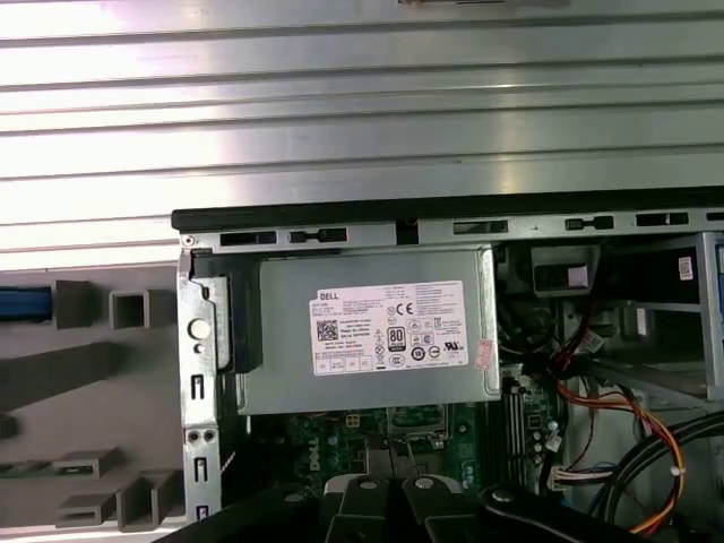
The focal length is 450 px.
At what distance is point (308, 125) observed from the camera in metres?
0.384

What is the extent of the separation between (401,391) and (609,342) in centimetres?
23.9

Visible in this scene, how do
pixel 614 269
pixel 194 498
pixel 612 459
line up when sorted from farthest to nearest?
pixel 612 459, pixel 614 269, pixel 194 498

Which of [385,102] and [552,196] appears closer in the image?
[552,196]

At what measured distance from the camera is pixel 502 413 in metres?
0.361

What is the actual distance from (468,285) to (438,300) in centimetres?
1.7

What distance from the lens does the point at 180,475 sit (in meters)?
0.366

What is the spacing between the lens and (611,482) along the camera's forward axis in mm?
305

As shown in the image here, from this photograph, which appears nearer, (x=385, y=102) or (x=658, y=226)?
(x=658, y=226)

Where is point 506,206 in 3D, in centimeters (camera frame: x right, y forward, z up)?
(7.0, 21.6, 3.4)

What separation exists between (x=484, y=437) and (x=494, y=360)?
0.166 m

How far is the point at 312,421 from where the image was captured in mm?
358

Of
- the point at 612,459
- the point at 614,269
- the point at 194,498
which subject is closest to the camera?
the point at 194,498

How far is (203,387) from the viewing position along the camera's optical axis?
20.5cm

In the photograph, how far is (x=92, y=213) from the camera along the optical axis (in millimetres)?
378

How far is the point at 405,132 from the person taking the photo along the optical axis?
38.6cm

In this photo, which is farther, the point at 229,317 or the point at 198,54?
the point at 198,54

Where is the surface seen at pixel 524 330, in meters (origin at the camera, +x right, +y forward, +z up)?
(0.133, 0.367, -0.045)

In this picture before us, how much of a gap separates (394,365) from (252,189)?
0.744ft

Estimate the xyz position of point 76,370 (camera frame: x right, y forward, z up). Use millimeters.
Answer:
(-210, 325, -69)

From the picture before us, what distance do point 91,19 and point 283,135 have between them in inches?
7.66

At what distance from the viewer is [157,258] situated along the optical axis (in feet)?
1.239

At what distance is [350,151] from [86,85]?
0.768 ft
